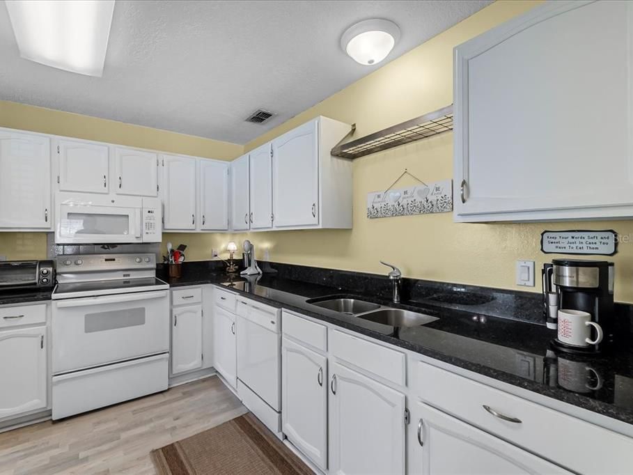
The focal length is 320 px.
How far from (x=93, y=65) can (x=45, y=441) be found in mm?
2512

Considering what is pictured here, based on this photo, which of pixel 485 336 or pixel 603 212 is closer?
pixel 603 212

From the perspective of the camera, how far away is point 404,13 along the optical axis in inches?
67.8

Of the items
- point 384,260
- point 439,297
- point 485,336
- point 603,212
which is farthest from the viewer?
point 384,260

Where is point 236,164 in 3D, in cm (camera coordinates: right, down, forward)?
(-85, -78, 339)

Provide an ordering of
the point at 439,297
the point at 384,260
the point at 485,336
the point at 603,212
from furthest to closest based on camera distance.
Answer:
the point at 384,260 > the point at 439,297 > the point at 485,336 > the point at 603,212

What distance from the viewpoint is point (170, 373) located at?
2.79 m

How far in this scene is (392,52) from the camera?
207 centimetres

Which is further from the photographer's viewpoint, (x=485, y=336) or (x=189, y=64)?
(x=189, y=64)

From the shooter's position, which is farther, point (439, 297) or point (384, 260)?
point (384, 260)

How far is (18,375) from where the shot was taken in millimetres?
2182

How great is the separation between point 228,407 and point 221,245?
189 centimetres

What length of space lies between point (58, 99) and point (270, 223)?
2046mm

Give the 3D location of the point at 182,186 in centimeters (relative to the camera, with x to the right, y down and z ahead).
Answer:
(-138, -53, 326)

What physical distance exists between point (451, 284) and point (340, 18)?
1.58 meters

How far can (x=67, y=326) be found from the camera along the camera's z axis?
91.0 inches

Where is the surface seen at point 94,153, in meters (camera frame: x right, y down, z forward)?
(-1.95, -0.74, 2.78)

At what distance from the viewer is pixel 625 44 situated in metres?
1.00

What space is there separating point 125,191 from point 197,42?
163 cm

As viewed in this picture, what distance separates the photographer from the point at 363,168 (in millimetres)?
2373

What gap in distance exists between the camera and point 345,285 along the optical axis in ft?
8.20

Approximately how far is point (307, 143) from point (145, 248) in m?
2.05

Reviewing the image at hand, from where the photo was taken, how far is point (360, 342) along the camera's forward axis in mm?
1459
